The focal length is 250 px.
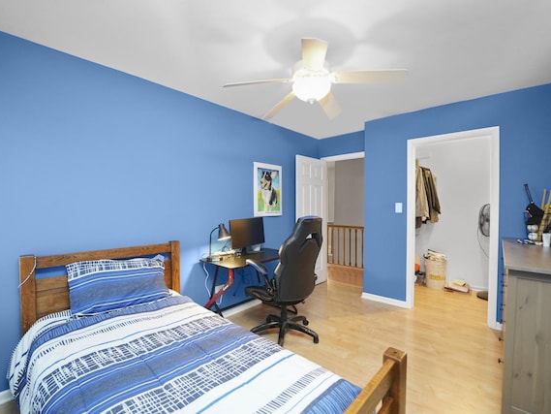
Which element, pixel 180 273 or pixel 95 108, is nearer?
pixel 95 108

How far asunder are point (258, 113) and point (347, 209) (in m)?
3.73

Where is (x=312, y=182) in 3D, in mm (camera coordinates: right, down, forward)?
(637, -412, 4177)

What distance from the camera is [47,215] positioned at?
1.89 m

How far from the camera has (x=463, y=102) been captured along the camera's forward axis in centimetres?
276

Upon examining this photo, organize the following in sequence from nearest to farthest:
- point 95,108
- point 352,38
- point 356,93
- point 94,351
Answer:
point 94,351 → point 352,38 → point 95,108 → point 356,93

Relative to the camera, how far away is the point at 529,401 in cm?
136

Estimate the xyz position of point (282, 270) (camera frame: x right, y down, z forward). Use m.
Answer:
(0.07, 0.58, 2.24)

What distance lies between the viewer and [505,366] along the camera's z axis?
1.40 meters

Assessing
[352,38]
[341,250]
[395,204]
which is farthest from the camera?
[341,250]

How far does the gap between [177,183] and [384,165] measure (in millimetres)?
2679

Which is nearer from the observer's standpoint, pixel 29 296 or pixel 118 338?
pixel 118 338

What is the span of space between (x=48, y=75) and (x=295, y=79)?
6.07ft

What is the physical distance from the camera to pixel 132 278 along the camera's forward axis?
199 centimetres

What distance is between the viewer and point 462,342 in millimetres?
2374

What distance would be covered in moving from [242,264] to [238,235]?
517mm

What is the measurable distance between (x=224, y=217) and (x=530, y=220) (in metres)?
3.17

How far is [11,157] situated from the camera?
175 centimetres

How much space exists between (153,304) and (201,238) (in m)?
1.02

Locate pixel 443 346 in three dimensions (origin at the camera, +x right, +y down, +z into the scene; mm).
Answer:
(1622, 1338, 2319)

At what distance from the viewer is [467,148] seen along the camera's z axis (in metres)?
3.81

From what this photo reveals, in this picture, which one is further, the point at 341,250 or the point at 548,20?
the point at 341,250

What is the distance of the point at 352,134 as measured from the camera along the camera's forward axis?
156 inches
